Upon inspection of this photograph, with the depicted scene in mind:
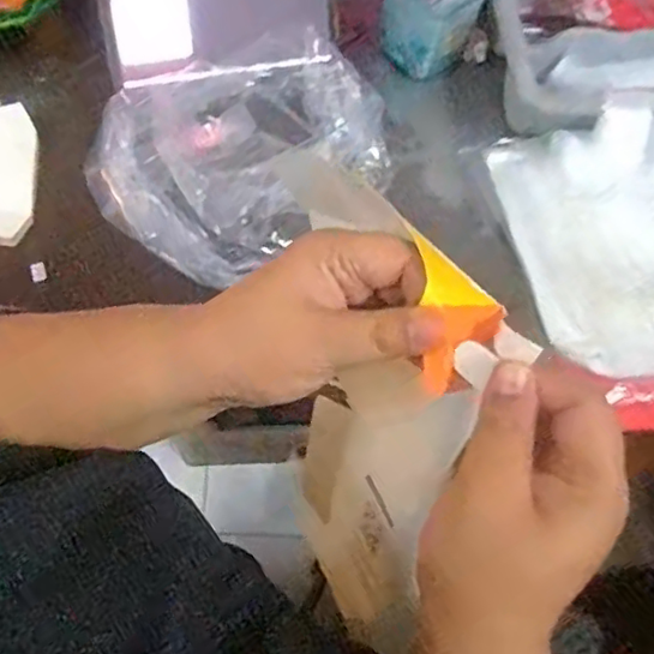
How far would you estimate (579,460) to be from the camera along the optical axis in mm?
248

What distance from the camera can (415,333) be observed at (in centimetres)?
26.6

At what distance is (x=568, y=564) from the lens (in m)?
0.25

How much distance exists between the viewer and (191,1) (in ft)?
2.45

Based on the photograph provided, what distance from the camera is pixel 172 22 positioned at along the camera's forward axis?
2.467ft

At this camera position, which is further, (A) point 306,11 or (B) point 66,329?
(A) point 306,11

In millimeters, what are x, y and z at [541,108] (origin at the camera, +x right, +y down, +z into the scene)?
(219, -224, 759)

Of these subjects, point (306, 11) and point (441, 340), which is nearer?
point (441, 340)

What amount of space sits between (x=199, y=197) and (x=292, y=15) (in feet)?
0.87

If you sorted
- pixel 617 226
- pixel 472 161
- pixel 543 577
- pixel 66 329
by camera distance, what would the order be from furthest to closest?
pixel 472 161
pixel 617 226
pixel 66 329
pixel 543 577

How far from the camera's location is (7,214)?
2.214 feet

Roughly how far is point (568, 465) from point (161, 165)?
52.1 centimetres

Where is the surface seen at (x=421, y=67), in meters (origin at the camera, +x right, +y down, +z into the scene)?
(0.106, -0.295, 0.829)

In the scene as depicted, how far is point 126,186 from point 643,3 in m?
0.64

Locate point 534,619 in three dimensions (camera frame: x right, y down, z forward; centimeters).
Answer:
(7.3, 10.3, 25.0)

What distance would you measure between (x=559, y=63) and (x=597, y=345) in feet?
1.14

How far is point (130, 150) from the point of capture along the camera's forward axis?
671 mm

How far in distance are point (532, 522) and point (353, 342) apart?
0.09 meters

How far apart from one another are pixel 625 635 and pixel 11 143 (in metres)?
0.86

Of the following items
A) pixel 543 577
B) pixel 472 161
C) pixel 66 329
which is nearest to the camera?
pixel 543 577

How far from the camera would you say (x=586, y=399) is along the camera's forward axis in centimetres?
25.2

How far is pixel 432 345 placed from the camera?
0.880ft

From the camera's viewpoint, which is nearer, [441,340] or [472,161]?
[441,340]
